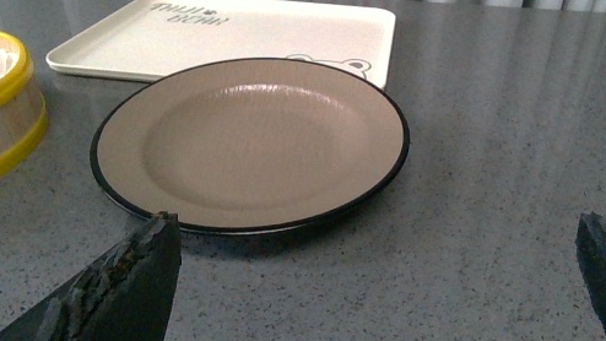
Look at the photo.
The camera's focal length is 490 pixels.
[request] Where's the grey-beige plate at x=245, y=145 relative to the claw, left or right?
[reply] left
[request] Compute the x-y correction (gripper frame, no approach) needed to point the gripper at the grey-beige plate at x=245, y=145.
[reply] 7.4 centimeters left and 13.9 centimeters down
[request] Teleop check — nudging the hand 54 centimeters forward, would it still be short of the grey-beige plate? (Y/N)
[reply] N
